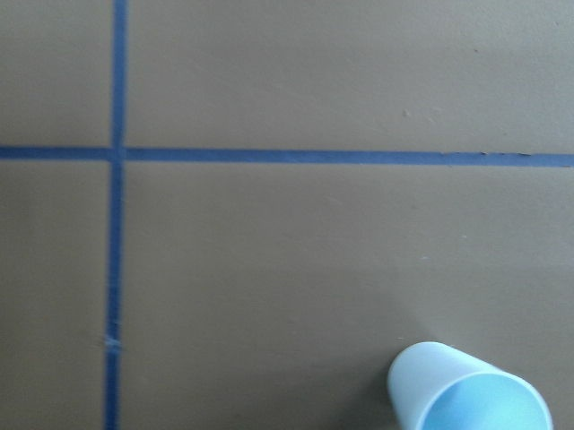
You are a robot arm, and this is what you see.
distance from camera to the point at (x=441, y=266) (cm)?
31cm
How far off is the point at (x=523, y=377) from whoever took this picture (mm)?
316mm
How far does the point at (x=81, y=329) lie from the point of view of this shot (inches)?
12in
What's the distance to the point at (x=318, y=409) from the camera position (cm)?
31cm
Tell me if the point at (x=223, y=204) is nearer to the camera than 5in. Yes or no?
No
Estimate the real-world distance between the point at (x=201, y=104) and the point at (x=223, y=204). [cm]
7cm
